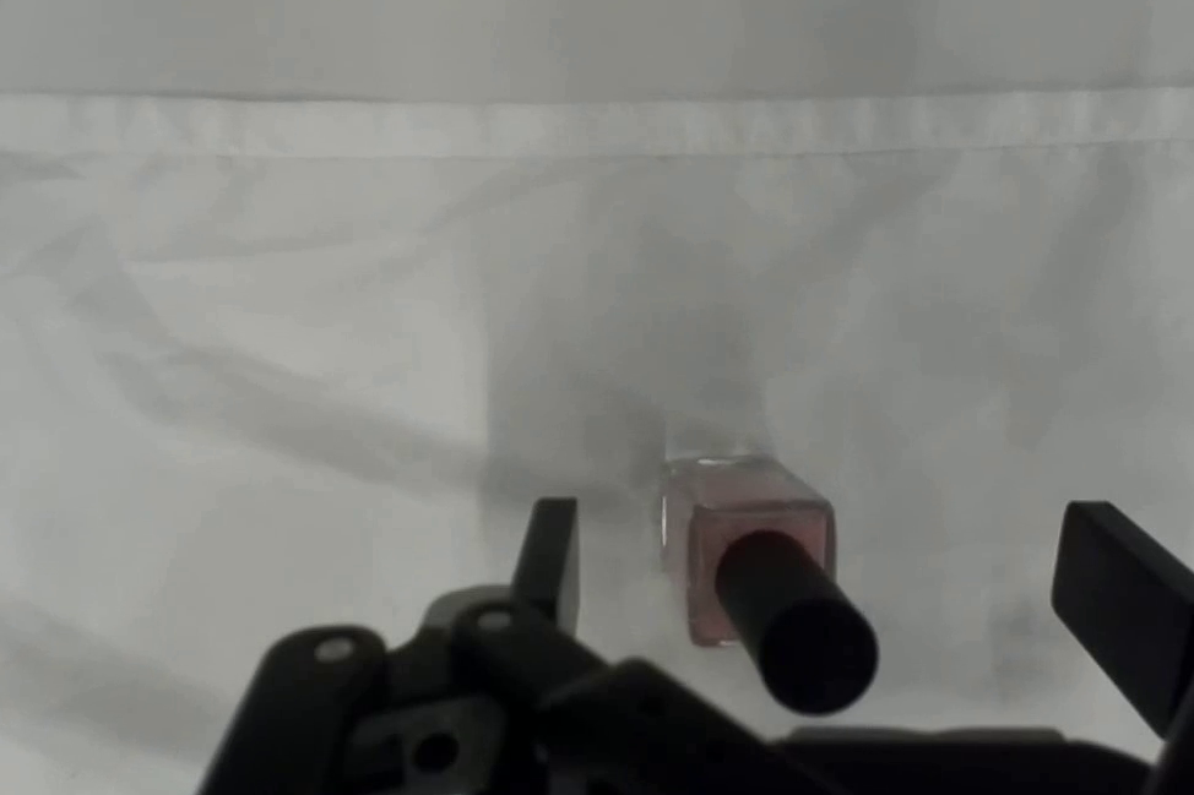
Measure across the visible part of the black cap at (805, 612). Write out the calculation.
Actual size ≈ 1.6 cm
Endpoints: (751, 655), (837, 587)
Size in the image = sqrt((837 - 751)^2 + (655 - 587)^2) = 110 px
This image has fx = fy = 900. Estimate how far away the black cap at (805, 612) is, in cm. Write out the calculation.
Depth = focal length * actual size / size in the image = 900 * 1.6 / 110 = 13.1 cm
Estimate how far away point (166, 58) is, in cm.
17.9
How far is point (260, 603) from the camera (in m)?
0.200
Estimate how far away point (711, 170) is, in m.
0.192
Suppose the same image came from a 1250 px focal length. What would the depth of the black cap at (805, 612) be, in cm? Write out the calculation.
Depth = focal length * actual size / size in the image = 1250 * 1.6 / 110 = 18.2 cm
